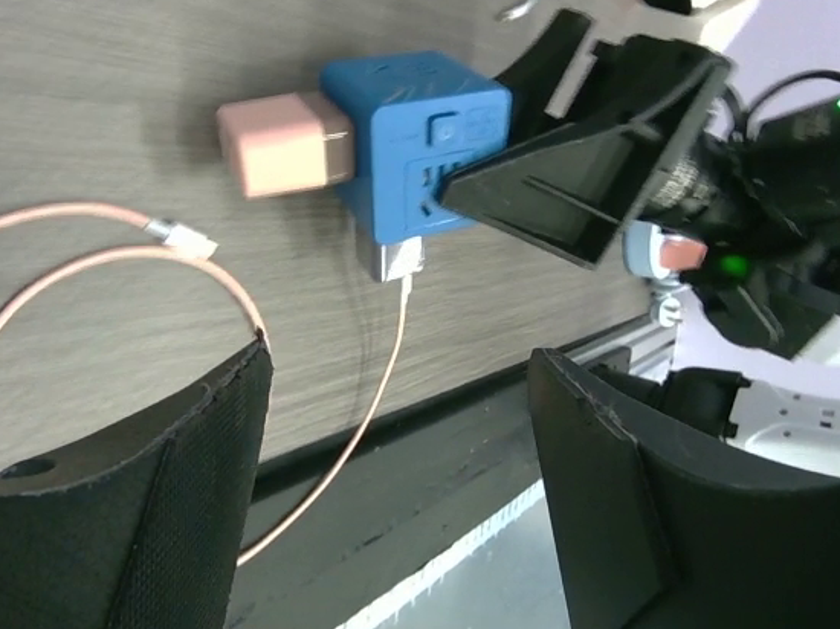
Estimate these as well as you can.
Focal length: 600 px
- Can the hand, opened 100 millimeters, get around the pink plug?
a) Yes
b) No
- a) Yes
- I want to know how far the pink plug is from the camera.
a) 99 millimeters
b) 211 millimeters
- b) 211 millimeters
